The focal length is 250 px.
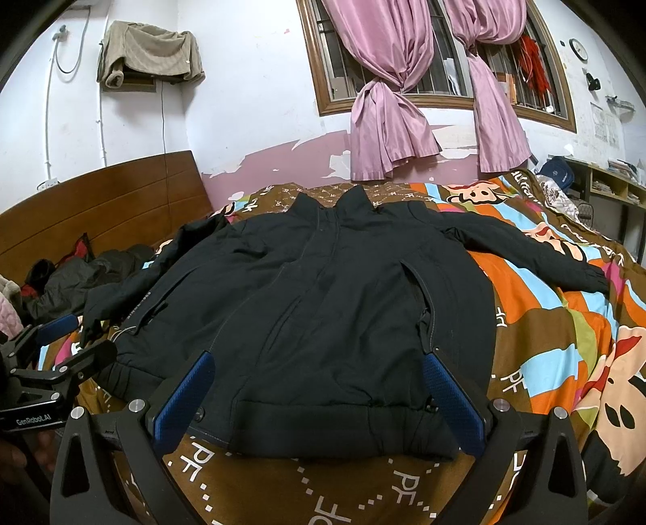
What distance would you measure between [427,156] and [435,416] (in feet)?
4.275

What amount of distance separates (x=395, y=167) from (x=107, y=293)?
1360mm

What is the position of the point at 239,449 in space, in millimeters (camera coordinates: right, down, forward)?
(-62, 132, 153)

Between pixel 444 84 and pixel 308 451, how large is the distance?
169.0cm

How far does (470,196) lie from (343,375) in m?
1.081

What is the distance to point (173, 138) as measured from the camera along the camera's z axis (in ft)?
3.883

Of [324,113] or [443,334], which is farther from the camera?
[324,113]

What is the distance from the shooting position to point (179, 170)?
47.47 inches

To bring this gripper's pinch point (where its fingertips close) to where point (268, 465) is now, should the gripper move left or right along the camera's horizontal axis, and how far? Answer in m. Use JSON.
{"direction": "left", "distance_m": 0.040}

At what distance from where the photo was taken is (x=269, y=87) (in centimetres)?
111.4

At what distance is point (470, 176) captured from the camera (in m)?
1.140

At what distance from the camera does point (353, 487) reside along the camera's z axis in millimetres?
135

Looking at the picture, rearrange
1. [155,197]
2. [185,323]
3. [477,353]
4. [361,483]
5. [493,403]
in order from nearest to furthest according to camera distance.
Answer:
[493,403] → [361,483] → [477,353] → [185,323] → [155,197]

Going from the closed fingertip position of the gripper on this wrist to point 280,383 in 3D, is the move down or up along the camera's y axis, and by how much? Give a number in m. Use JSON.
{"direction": "down", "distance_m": 0.051}

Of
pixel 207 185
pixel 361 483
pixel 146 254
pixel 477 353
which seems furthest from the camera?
pixel 207 185

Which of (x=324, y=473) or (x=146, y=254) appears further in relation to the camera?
(x=146, y=254)

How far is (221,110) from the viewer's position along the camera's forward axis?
1213mm

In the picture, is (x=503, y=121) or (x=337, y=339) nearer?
(x=337, y=339)

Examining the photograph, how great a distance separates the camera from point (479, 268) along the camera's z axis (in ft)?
1.040

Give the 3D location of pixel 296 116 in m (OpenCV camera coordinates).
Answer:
(-0.124, -0.935, 1.193)

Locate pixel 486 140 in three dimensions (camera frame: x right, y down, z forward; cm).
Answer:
(91.9, -76.5, 95.9)

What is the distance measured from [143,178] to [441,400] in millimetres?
1407

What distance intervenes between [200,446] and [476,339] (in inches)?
11.40

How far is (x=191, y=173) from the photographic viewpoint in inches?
51.85

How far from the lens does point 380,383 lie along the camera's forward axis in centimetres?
18.7

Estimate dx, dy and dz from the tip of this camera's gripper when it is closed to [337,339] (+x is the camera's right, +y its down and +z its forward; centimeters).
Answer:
(1.7, 1.9, 10.2)

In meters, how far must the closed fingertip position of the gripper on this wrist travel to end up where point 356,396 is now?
0.081
